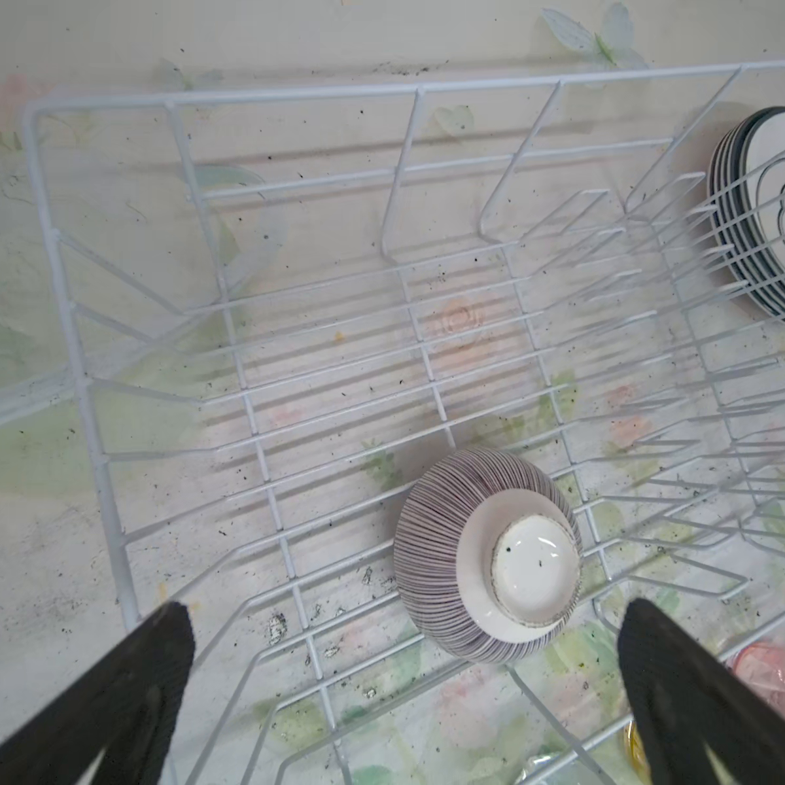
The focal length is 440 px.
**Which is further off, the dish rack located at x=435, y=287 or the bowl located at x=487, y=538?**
The dish rack.

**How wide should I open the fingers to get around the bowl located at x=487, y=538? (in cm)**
Around 9.7 cm, I'd say.

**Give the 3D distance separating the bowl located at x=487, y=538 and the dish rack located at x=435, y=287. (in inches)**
~6.8 in

